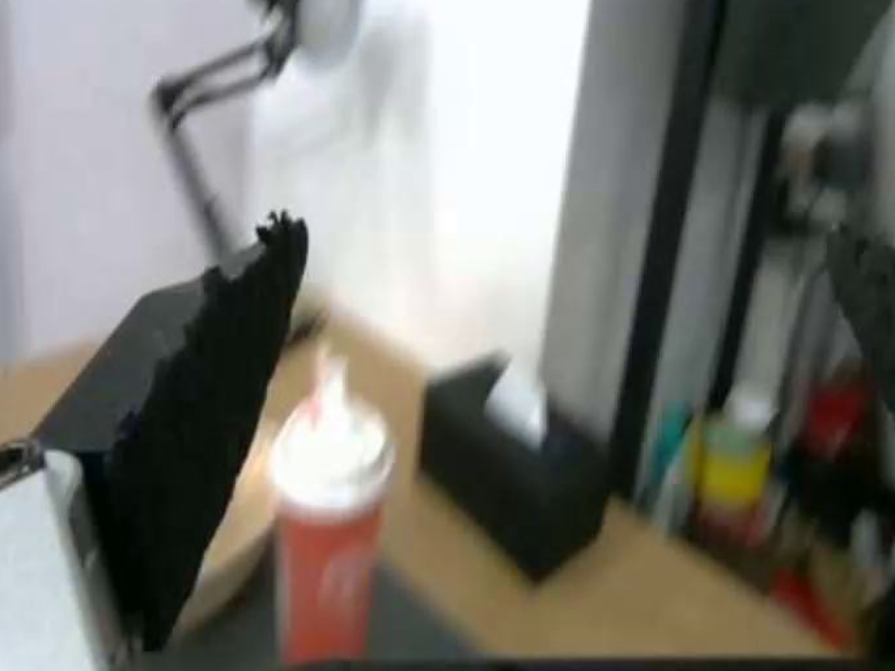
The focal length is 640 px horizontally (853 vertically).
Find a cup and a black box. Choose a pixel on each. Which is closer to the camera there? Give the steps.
Cup: pixel (329, 531), depth ≈ 43.6 cm
Black box: pixel (518, 484), depth ≈ 66.6 cm
Compare the depths: 43.6 < 66.6
Closer to the camera: cup
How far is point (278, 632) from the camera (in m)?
0.568
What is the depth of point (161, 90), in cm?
95.8
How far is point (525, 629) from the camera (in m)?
0.620
